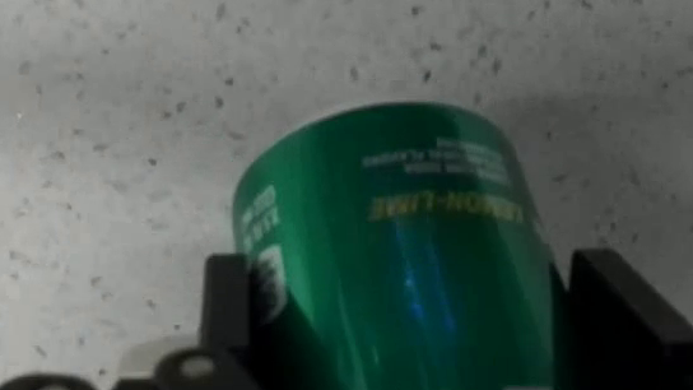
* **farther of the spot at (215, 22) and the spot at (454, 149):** the spot at (215, 22)
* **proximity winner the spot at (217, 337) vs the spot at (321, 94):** the spot at (217, 337)
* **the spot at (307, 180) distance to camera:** 15.8 cm
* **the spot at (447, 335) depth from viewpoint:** 13.9 cm
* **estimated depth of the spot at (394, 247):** 14.6 cm
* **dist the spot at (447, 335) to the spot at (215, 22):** 10.8 cm
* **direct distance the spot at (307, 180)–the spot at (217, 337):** 3.5 cm
